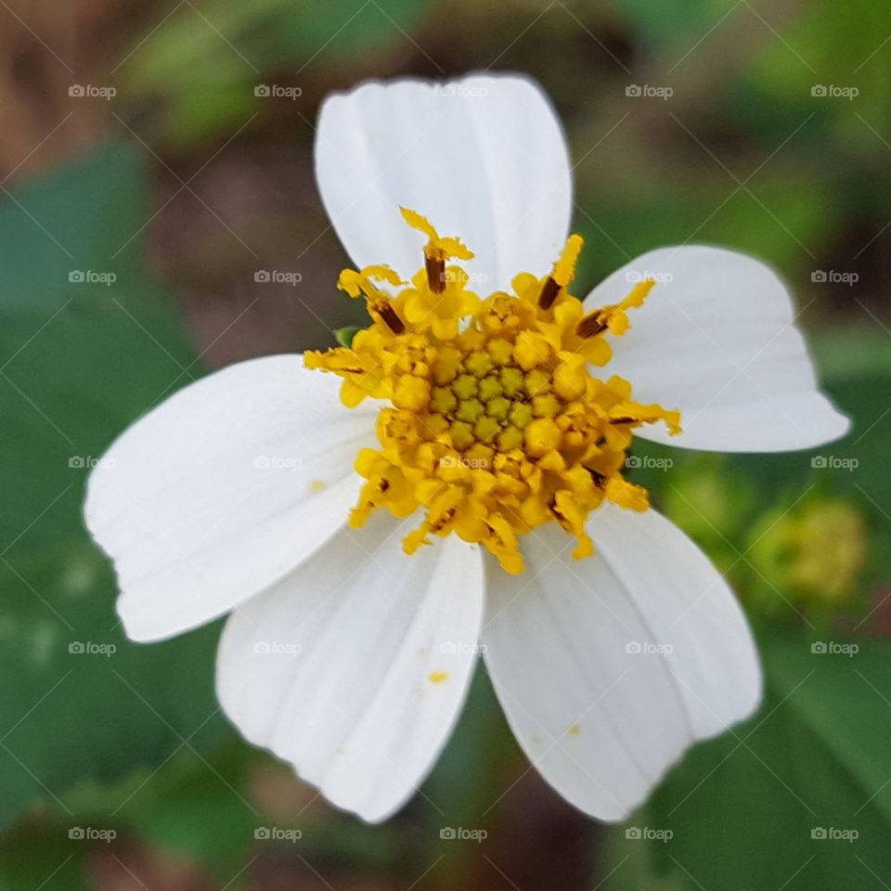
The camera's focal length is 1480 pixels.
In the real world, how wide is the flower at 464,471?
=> 21 mm
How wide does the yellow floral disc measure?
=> 11 mm
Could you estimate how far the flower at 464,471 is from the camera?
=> 43 mm
